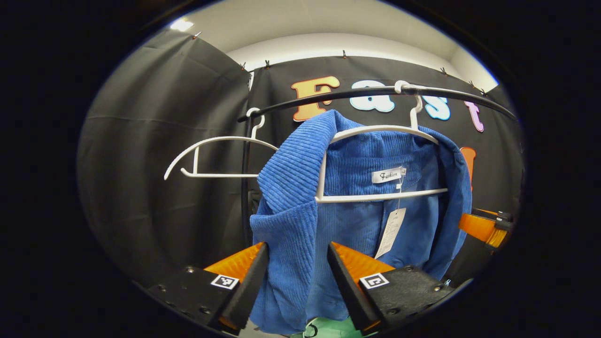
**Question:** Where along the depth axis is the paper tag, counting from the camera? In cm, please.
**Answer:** 17.1

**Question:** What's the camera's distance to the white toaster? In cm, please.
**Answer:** no white toaster in view

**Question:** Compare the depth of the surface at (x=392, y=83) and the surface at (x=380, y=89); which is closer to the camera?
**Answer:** surface at (x=380, y=89)

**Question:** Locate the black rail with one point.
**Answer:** (x=357, y=92)

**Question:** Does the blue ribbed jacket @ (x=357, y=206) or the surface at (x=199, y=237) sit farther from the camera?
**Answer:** surface at (x=199, y=237)

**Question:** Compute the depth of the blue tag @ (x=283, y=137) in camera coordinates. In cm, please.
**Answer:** blue tag not found

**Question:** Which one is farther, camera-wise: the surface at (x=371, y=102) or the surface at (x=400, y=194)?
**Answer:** surface at (x=371, y=102)

